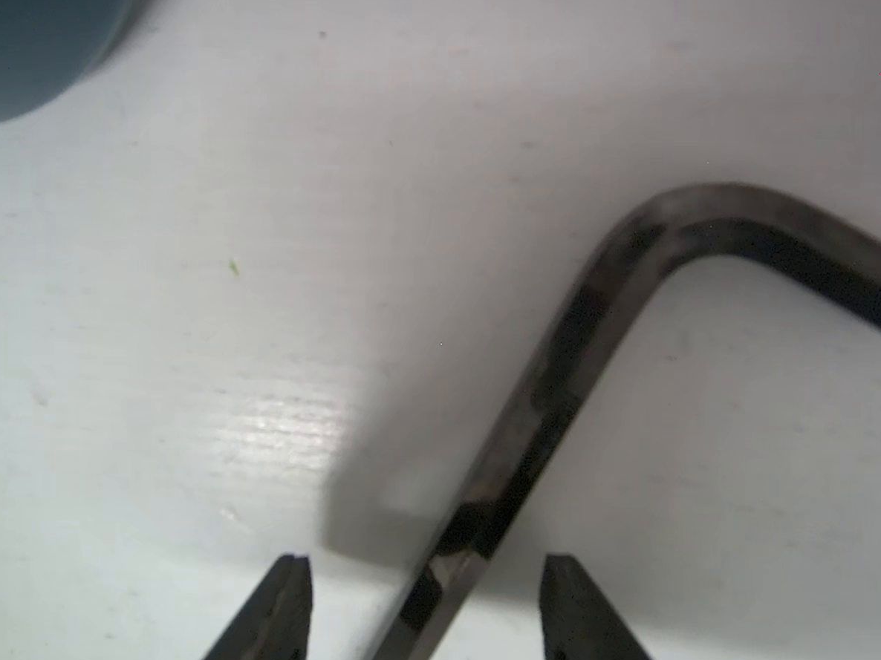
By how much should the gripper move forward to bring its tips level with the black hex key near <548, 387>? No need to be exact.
About 0.01 m.

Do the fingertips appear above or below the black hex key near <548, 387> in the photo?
The fingertips appear below the black hex key near <548, 387> in the photo.

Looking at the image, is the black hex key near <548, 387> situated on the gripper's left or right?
Should be right.

